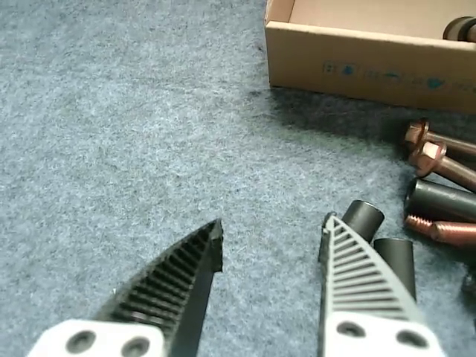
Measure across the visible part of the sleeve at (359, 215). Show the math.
Actual size ≈ 1.7 cm
Opposite edges: (348, 207), (377, 228)
Size in pixels = √((377 − 348)² + (228 − 207)²) = 36 px
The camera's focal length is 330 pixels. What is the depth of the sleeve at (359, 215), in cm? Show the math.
Depth = focal length × actual size / size in pixels = 330 × 1.7 / 36 = 15.6 cm
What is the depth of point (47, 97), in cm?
24.2
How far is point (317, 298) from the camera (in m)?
0.17
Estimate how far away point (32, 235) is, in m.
0.20
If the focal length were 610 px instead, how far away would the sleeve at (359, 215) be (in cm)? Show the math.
Depth = focal length × actual size / size in pixels = 610 × 1.7 / 36 = 28.8 cm
